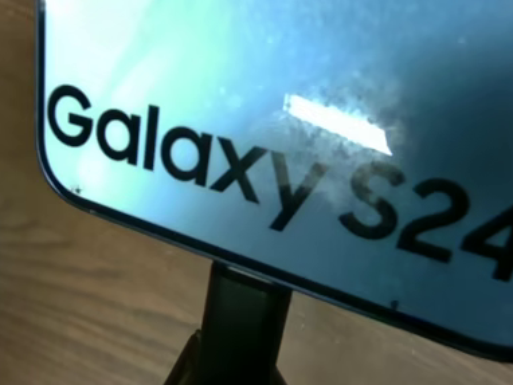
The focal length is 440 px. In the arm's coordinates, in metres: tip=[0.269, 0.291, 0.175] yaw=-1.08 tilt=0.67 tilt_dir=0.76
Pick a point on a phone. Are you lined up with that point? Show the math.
Phone: at (372, 125)
Where the gripper would land if lowered vertically: (300, 314)
Gap right in the picture ~ 0.026 m
Gap up in the picture ~ 0.030 m
Picture right, in the arm's axes = (cos(yaw), sin(yaw)) = (cos(-1.08), sin(-1.08)) = (0.471, -0.882)
Picture up, in the arm's axes = (-sin(yaw), cos(yaw)) = (0.882, 0.471)
Move = gap right * picture right + gap up * picture up = 0.026 * (0.471, -0.882) + 0.030 * (0.882, 0.471) = (0.039, -0.009) m
New position = tip + move = (0.269, 0.291) + (0.039, -0.009) = (0.308, 0.282) m
Length of the move = sqrt(0.039**2 + (-0.009)**2) = 0.040 m
Lined up (within 0.02 m)? 0.040 >= 0.02, so no
